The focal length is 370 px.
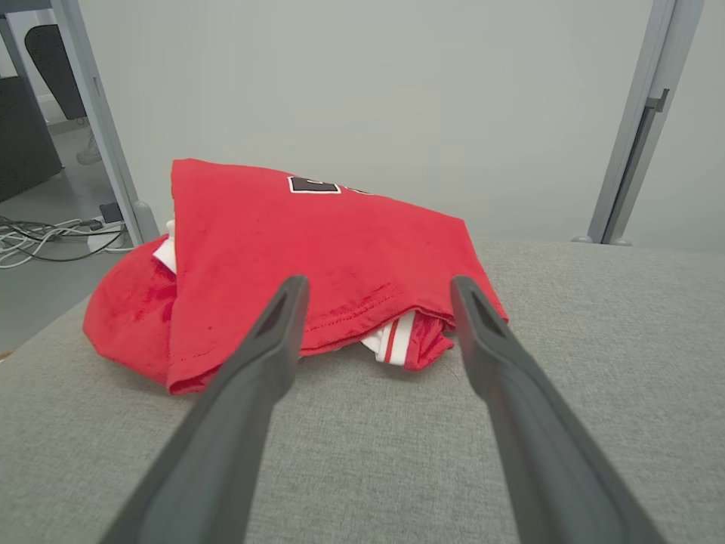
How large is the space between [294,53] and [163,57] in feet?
0.84

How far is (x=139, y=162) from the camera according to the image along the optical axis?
814 mm

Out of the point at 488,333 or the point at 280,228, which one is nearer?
the point at 488,333

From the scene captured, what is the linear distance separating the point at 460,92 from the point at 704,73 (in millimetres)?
366

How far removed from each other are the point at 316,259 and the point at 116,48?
0.73m

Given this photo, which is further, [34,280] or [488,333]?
[34,280]

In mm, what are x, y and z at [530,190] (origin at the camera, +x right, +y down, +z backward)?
(304, -147, -641)

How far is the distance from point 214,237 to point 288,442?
15.2cm

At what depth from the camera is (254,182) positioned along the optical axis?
316 mm

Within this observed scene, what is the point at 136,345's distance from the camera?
0.766 ft

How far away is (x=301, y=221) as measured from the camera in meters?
0.29

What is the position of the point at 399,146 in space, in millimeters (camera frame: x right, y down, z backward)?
(68, -227, -656)

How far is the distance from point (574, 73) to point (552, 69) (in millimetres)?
34

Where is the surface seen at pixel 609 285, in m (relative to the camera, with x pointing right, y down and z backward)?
(0.221, 0.013, -0.313)

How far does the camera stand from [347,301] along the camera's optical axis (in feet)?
0.79

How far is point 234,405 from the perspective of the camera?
0.226 ft

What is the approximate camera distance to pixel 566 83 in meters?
0.54

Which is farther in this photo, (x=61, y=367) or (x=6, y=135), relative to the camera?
(x=6, y=135)

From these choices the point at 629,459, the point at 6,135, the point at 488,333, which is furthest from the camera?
the point at 6,135

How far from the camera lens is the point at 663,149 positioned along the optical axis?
1.814 feet

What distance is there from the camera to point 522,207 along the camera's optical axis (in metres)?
0.66

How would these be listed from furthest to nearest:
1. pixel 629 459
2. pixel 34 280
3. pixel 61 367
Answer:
pixel 34 280, pixel 61 367, pixel 629 459

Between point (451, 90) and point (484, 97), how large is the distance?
5.6 cm
